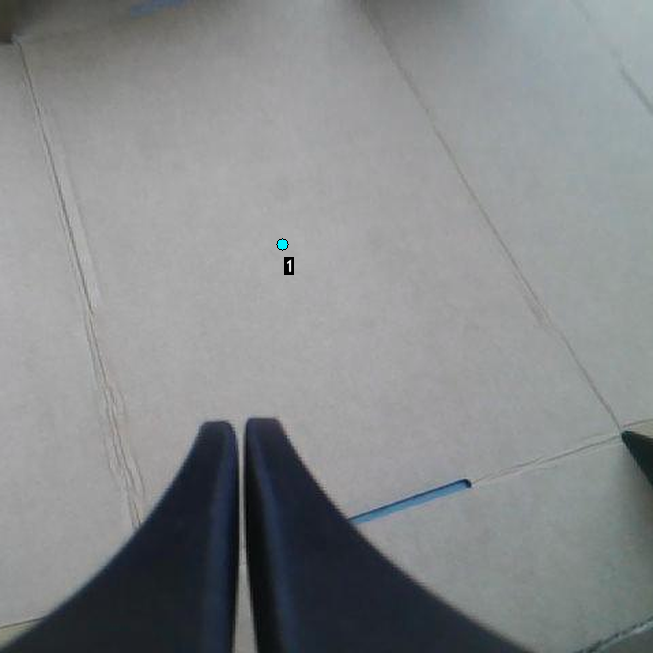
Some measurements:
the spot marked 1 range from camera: 313 millimetres.
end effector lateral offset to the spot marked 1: Right: 23 millimetres.
